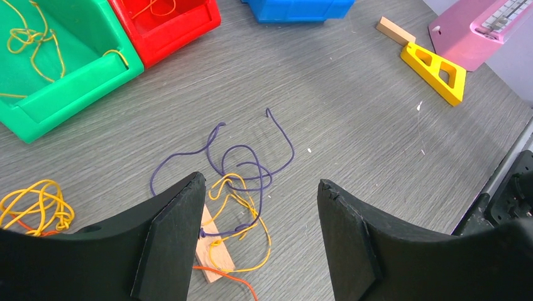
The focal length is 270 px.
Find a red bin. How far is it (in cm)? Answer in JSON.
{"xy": [163, 24], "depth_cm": 28.2}
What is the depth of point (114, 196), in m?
0.240
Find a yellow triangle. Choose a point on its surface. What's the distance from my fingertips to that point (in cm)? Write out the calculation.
Where the fingertips would meet: pixel (260, 184), depth ≈ 14.9 cm
Yellow triangle: pixel (426, 63), depth ≈ 49.5 cm
Ahead = object depth - fingertip depth = 49.5 - 14.9 = 34.6 cm
Right of the fingertips ≈ 29.7 cm
Down from the fingertips ≈ -18.1 cm
Straight-line distance = √(ahead² + right² + down²) = √(34.6² + 29.7² + (-18.1)²) = 49.1 cm
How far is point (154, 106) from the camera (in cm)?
28.9
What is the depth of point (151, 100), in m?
0.292
